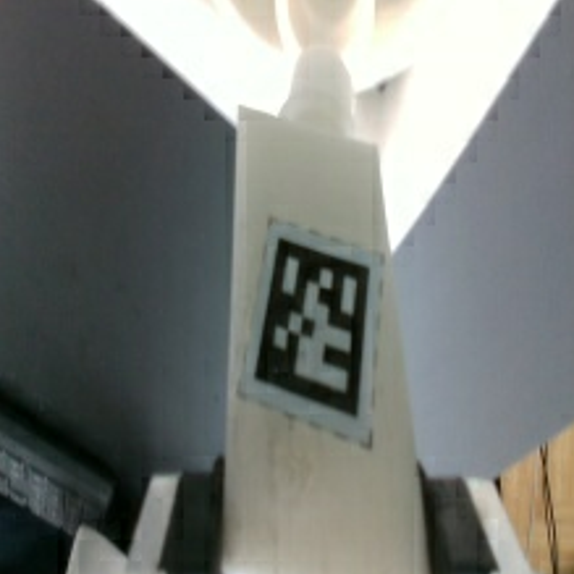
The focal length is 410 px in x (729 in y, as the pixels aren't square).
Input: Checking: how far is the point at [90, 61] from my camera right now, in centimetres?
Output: ~20.4 cm
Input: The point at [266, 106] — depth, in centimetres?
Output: ~15.8 cm
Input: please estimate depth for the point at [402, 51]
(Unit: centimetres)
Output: ~13.9 cm
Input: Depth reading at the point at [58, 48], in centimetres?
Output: ~20.4 cm
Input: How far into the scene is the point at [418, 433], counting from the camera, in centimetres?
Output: ~29.2 cm
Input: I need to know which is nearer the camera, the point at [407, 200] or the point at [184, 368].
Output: the point at [407, 200]
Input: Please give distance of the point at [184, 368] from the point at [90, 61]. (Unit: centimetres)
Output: ~14.9 cm
